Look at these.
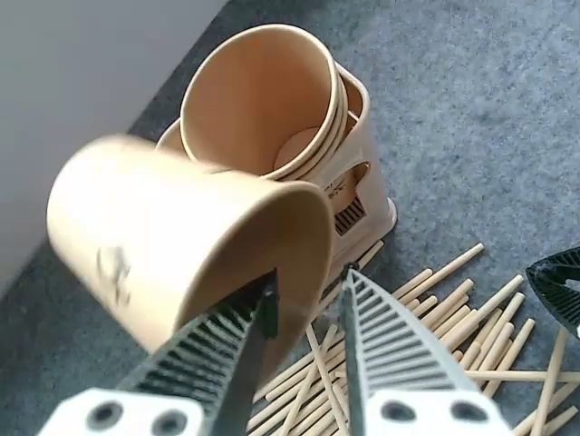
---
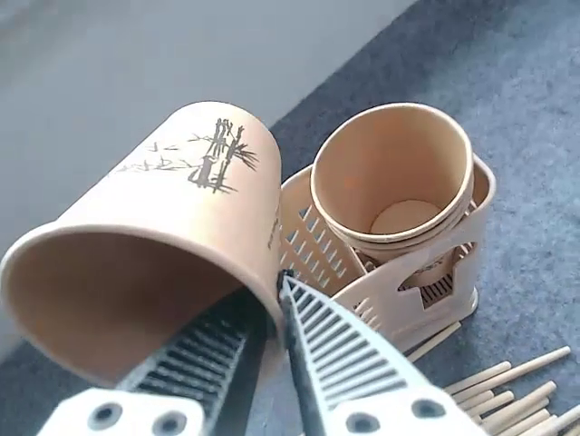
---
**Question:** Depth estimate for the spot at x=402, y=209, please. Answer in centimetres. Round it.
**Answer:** about 26 centimeters

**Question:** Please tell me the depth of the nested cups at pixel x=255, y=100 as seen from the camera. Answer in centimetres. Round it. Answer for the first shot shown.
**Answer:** about 22 centimeters

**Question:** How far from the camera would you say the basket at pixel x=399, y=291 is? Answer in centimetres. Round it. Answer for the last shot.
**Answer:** about 23 centimeters

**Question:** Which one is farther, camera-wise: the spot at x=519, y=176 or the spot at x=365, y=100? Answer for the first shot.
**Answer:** the spot at x=519, y=176

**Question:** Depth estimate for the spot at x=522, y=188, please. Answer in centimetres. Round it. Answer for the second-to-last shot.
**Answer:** about 30 centimeters

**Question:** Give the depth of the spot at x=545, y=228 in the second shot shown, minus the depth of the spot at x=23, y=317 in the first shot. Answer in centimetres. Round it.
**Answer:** -9 centimeters

